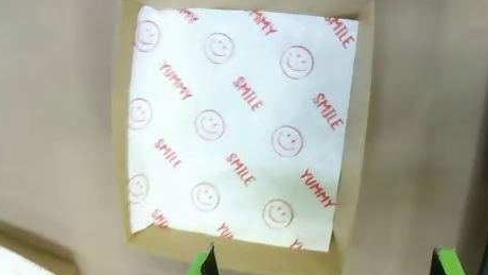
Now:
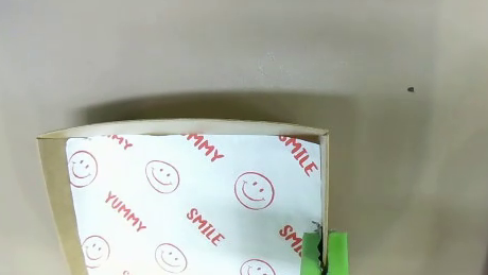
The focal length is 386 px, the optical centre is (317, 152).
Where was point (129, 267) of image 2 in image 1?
[167, 134]
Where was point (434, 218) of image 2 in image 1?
[422, 103]
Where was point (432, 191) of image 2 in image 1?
[420, 79]
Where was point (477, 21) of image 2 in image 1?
out of view
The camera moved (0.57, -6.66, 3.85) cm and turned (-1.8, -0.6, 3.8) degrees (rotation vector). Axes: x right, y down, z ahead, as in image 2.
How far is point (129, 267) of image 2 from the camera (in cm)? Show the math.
Same point in image 1: (167, 134)
Lens distortion: too large to triangulate
Depth by eye ≈ 16.6 cm
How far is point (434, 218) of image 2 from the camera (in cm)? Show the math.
Same point in image 1: (422, 103)
Lens distortion: too large to triangulate
Depth by eye ≈ 16.4 cm
